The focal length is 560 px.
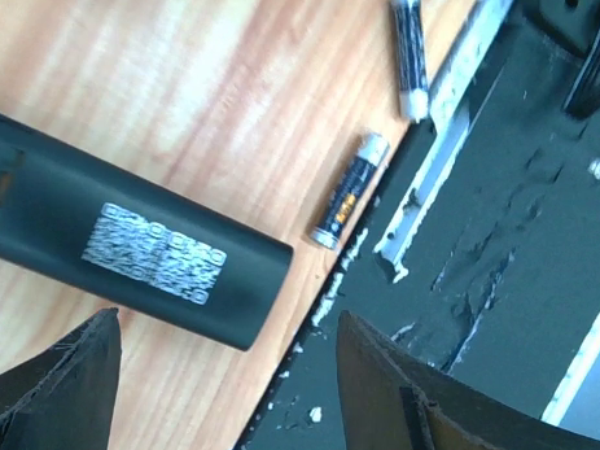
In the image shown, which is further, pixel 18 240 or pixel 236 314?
pixel 236 314

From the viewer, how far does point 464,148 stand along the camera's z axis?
22.1 cm

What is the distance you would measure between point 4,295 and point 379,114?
0.466ft

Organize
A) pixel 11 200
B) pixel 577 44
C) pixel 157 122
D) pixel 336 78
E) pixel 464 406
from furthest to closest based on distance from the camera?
1. pixel 577 44
2. pixel 336 78
3. pixel 157 122
4. pixel 11 200
5. pixel 464 406

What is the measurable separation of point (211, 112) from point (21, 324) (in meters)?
0.093

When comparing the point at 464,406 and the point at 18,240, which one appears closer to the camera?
the point at 464,406

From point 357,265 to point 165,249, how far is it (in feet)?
0.246

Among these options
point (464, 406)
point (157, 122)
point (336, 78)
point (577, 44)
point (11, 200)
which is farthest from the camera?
point (577, 44)

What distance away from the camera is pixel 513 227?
0.231 metres

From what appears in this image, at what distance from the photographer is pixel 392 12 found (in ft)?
0.673

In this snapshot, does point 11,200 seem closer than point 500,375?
Yes

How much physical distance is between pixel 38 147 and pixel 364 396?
0.112m

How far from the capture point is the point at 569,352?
249 mm

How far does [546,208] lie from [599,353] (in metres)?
0.074

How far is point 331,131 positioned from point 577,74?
0.103 meters

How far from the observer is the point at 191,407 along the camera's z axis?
195 mm

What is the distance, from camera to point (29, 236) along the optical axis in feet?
0.509

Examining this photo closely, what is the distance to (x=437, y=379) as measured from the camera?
0.103 metres

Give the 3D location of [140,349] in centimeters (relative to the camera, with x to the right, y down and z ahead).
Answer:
(-5.5, 4.3, 18.6)

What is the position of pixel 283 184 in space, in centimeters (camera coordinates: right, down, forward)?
(-0.6, -1.4, 19.8)

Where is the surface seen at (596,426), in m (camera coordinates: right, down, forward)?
(0.132, 0.091, 0.262)

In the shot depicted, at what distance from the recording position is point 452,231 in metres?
0.223

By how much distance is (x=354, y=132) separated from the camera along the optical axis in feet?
0.675
